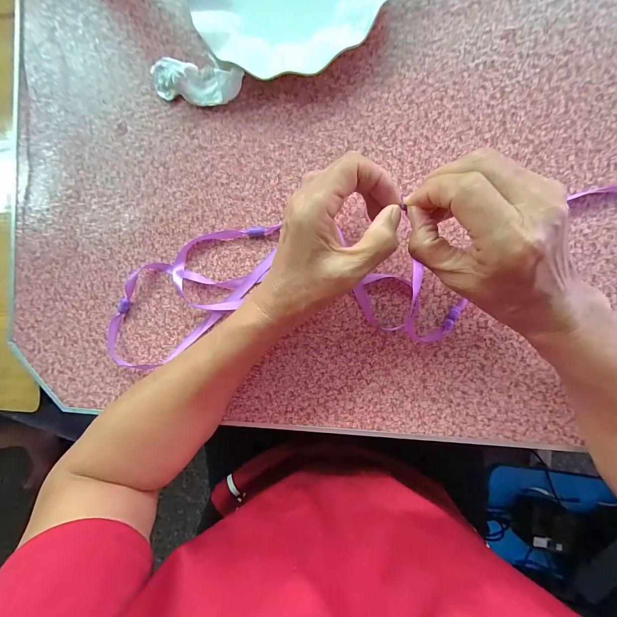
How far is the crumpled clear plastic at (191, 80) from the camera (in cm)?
28.6
